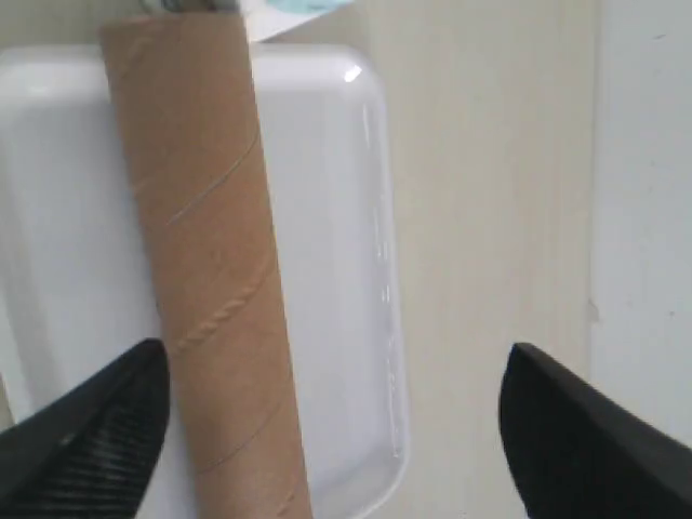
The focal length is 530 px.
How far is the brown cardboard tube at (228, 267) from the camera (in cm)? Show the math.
Physical span: about 4.4 cm
Endpoints: (154, 281), (277, 258)
Span in the image = sqrt((277 - 154)^2 + (281 - 258)^2) = 125 px
Depth = focal length * physical span / span in the image = 530 * 4.4 / 125 = 18.7 cm
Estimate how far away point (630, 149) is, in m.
0.429
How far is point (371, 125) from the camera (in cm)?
28.6
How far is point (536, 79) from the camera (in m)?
0.380
